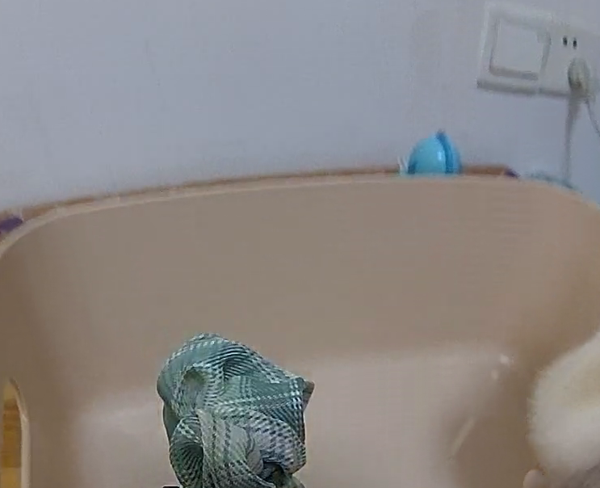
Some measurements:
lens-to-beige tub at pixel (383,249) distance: 30.2 centimetres
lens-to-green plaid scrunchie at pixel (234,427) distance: 12.9 centimetres
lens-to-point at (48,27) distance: 41.6 centimetres
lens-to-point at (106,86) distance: 45.9 centimetres
